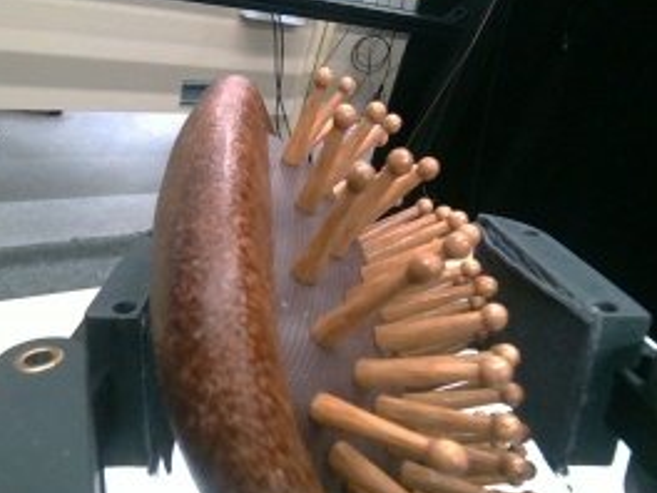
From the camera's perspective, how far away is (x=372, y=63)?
5.197ft

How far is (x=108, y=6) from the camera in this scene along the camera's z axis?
1.111m

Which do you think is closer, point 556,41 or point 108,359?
point 108,359

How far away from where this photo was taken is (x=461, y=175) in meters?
1.491

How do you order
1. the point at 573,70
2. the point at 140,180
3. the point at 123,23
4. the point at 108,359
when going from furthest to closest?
the point at 140,180 > the point at 573,70 > the point at 123,23 > the point at 108,359

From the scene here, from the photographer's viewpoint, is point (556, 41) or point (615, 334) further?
point (556, 41)

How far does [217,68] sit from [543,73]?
0.809 meters

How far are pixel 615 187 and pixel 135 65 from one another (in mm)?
1145

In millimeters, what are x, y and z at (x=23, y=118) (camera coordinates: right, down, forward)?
(-1050, -441, 1750)

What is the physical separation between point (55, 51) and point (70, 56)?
0.109 ft

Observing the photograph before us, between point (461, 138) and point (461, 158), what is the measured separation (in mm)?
55

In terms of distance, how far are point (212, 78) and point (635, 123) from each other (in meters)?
0.986

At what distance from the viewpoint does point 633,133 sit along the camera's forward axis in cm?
122.6

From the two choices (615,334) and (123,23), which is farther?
(123,23)

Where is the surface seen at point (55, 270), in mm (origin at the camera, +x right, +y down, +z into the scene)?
(-647, 56, 1228)

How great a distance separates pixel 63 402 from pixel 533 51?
1.450 m

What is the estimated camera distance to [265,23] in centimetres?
133.2

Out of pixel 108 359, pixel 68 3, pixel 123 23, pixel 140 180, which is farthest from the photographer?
pixel 140 180

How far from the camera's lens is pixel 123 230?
1421 mm

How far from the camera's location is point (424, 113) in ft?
4.482

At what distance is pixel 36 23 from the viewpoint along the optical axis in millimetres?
1061

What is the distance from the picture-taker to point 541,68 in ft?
4.431

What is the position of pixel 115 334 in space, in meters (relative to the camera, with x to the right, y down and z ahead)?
(-0.030, 0.012, 0.074)
